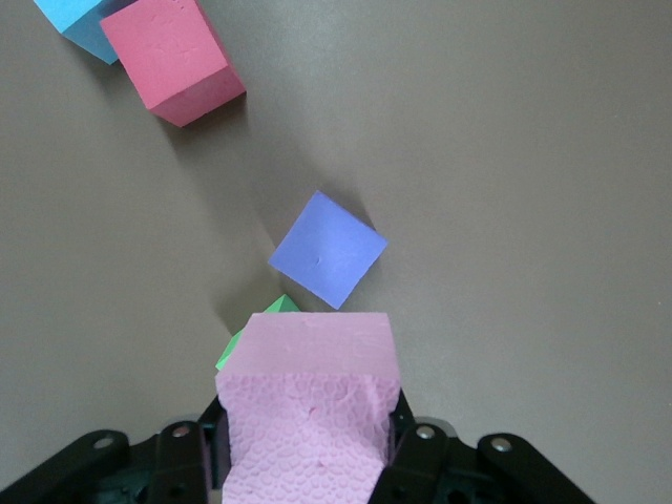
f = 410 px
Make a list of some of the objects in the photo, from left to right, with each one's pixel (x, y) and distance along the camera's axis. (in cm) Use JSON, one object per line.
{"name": "green block", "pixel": [284, 303], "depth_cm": 32.0}
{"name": "blue cube", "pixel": [328, 251], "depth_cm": 27.8}

